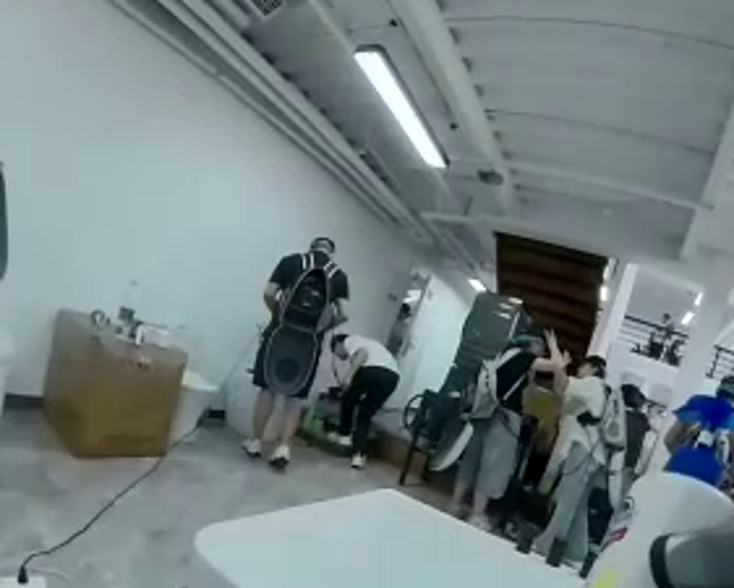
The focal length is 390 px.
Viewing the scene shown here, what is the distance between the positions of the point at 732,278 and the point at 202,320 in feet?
15.114

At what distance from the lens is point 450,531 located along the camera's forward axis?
98.5 cm

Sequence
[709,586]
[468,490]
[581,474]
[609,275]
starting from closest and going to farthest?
[709,586], [581,474], [468,490], [609,275]

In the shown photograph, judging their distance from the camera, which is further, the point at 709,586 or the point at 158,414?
the point at 158,414

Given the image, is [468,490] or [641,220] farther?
[641,220]

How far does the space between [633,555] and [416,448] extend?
11.737 ft

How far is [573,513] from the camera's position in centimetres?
208.0

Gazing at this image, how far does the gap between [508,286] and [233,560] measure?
439.7 cm

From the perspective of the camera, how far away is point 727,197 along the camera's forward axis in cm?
216.7

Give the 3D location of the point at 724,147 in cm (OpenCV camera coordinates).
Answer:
(181.2, -99.4, 165.9)

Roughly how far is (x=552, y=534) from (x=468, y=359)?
6.754 feet

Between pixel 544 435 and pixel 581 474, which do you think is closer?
pixel 581 474

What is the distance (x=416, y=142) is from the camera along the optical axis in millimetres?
3098

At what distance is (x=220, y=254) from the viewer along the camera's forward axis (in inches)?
140.44

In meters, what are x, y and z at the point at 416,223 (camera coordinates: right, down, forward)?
(0.550, -0.825, 4.829)

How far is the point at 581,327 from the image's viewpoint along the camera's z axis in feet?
12.884

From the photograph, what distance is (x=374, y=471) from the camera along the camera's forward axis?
11.211ft

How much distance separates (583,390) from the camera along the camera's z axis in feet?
7.698

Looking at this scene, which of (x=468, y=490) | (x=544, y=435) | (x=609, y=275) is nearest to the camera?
(x=468, y=490)

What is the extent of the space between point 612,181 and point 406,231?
3048 millimetres

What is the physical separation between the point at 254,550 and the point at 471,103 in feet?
9.568

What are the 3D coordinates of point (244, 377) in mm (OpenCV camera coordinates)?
(-1108, 692, 3672)

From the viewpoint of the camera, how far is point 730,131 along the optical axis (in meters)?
1.556
